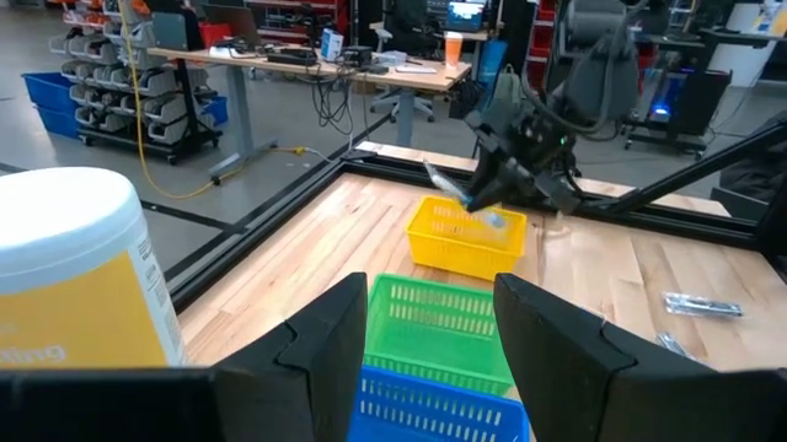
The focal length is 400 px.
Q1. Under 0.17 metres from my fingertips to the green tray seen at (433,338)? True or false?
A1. false

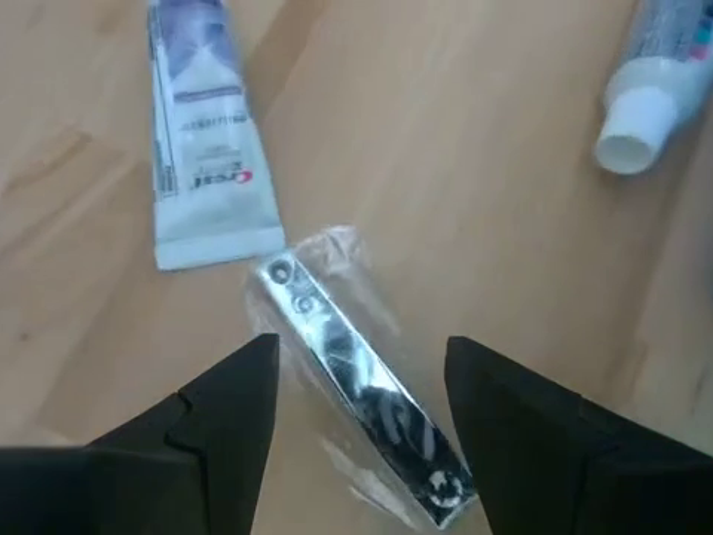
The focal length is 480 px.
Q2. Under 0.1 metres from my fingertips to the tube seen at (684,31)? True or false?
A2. false

